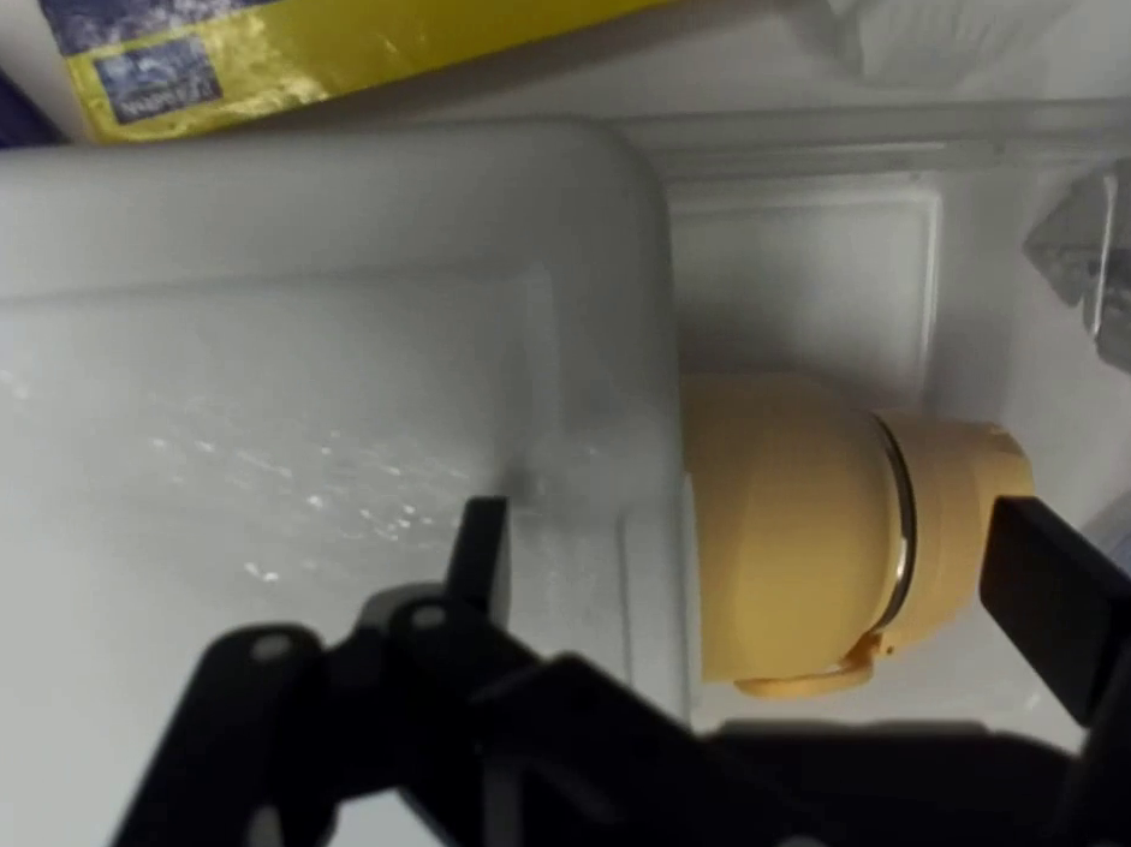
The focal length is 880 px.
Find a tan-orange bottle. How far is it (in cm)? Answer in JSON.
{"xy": [799, 523], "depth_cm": 23.5}
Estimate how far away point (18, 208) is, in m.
0.136
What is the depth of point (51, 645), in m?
0.160
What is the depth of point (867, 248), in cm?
29.4
